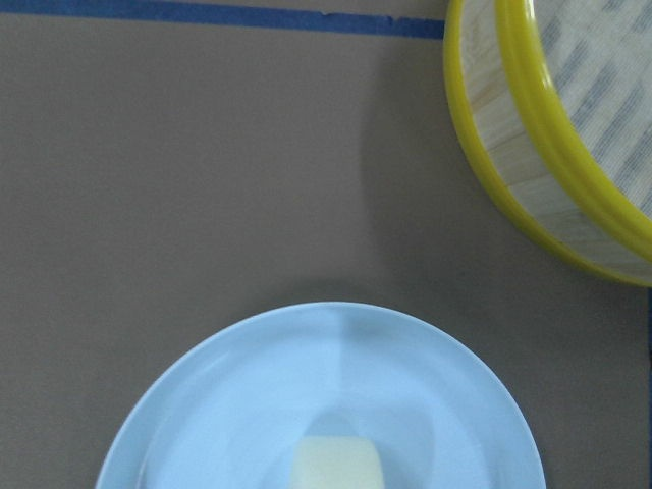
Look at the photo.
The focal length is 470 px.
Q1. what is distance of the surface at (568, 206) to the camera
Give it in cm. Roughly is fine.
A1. 18 centimetres.

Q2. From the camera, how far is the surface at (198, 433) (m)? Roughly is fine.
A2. 0.20 metres.

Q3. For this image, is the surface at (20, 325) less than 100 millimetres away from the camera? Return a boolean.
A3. False

